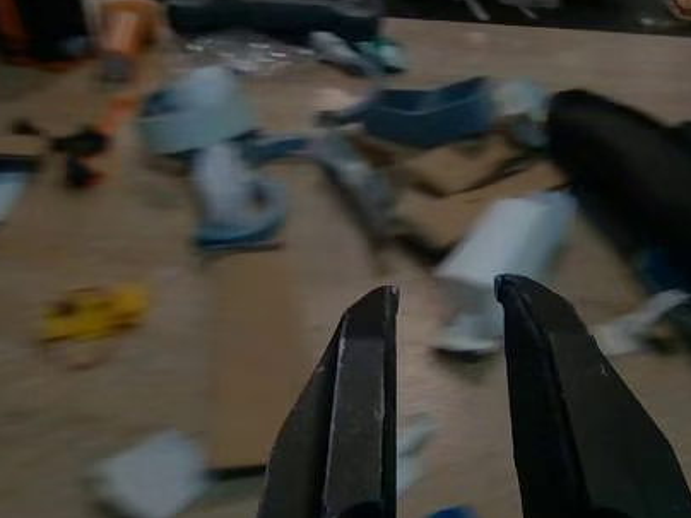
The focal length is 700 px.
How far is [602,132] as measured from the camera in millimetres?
408

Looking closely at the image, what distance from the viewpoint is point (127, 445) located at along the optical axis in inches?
11.61

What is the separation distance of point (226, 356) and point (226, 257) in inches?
2.82

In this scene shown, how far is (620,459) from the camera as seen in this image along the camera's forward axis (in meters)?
0.072

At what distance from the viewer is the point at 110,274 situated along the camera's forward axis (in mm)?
382

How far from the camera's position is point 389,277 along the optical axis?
37.2 cm

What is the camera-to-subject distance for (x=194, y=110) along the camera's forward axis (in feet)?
1.438

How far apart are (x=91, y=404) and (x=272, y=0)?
457 mm

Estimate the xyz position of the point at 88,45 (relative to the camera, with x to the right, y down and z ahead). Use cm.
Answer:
(-22.7, -18.8, 62.0)

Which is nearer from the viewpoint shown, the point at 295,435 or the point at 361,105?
the point at 295,435

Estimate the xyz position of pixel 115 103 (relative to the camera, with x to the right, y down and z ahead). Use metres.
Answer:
(-0.180, -0.122, 0.553)

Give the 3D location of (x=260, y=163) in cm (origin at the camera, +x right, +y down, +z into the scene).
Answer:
(-5.6, -6.3, 46.7)

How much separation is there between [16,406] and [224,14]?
43.3cm

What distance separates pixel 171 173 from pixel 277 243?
0.114 m

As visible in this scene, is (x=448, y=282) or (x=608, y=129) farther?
(x=608, y=129)

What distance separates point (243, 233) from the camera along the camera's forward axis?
0.390 meters

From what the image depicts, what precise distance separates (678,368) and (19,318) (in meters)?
0.314

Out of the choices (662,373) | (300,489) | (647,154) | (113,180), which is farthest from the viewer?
(113,180)

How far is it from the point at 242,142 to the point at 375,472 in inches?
15.68

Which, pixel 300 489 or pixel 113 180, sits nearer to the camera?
pixel 300 489

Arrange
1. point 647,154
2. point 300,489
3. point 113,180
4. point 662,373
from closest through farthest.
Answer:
point 300,489, point 662,373, point 647,154, point 113,180

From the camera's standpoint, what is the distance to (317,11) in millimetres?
623

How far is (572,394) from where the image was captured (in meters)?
0.080
